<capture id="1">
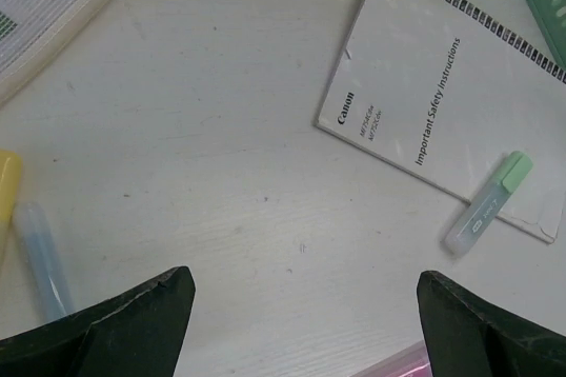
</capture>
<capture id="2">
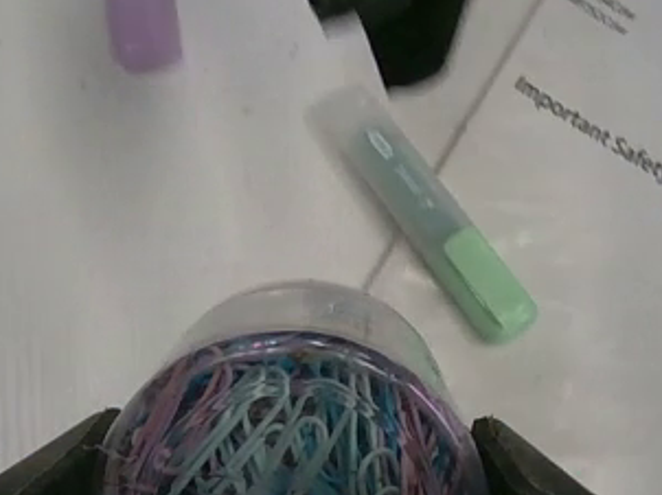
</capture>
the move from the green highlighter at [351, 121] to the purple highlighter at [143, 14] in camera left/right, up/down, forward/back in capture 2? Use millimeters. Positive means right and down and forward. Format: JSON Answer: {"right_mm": -82, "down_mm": -37, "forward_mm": -21}
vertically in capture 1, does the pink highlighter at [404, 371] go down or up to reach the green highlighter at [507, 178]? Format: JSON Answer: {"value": "up"}
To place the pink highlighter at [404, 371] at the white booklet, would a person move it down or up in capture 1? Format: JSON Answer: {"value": "up"}
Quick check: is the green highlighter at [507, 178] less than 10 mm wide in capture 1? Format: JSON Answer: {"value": false}
